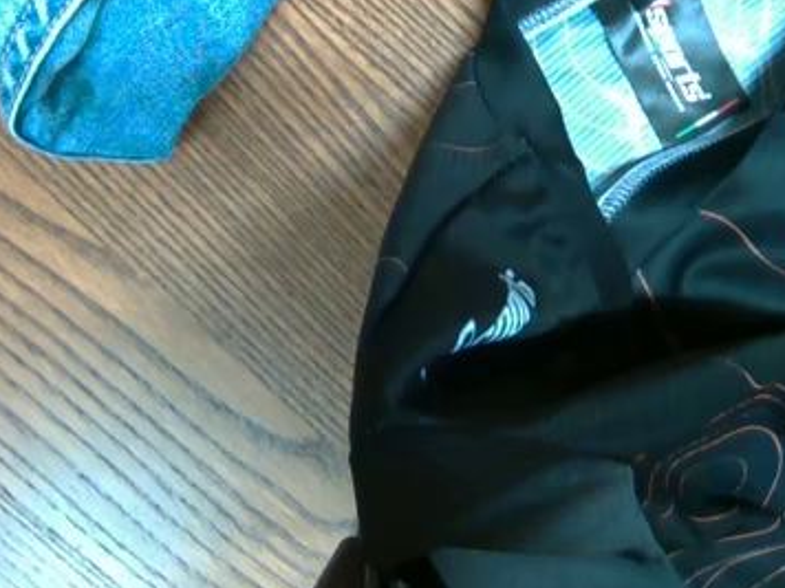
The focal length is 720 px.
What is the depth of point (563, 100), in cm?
22.1
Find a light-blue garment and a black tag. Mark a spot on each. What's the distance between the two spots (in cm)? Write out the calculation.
Light-blue garment: pixel (106, 12), depth ≈ 19.4 cm
Black tag: pixel (660, 34), depth ≈ 21.8 cm
Offset across the image ≈ 16.0 cm
Depth offset = 21.8 - 19.4 = 2.4 cm
Straight-line distance = √(offset across the image² + depth offset²) = √(16.0² + 2.4²) = 16.2 cm
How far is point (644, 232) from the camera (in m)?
0.23
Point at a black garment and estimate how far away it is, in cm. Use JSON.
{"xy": [724, 404], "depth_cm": 23.0}
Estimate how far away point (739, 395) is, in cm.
23.0
